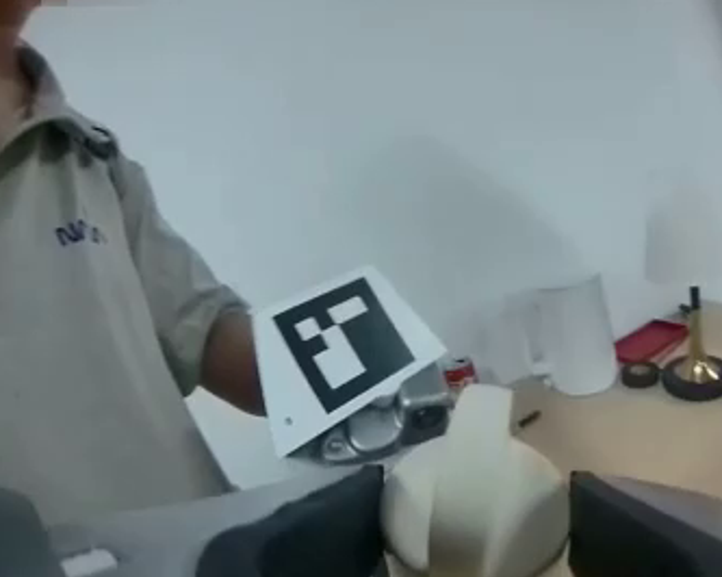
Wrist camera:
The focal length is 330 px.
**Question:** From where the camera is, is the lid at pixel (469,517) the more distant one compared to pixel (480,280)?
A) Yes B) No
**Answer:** B)

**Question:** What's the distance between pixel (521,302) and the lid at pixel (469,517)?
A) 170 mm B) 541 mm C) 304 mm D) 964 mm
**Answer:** B)

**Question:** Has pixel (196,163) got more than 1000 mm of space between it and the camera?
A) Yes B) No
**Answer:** B)

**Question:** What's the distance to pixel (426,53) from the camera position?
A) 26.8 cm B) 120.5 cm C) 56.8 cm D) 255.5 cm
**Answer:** C)

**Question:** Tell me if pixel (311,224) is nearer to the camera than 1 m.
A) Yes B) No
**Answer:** A)

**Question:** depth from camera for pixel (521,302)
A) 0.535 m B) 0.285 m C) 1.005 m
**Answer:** A)

